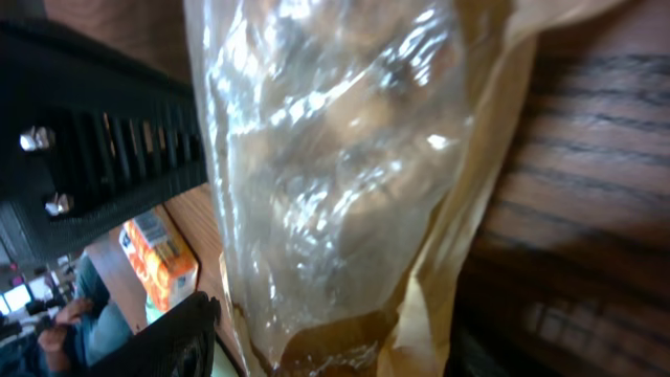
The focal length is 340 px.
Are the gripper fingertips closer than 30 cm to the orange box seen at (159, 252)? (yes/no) Yes
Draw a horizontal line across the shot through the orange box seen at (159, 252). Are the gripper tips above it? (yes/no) No
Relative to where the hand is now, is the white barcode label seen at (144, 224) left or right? Left
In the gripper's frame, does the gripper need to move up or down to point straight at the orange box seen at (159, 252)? Down
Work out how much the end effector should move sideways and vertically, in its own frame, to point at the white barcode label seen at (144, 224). 4.9 in to the left, then 1.8 in down
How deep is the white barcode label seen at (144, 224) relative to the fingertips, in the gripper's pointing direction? ~4.8 in
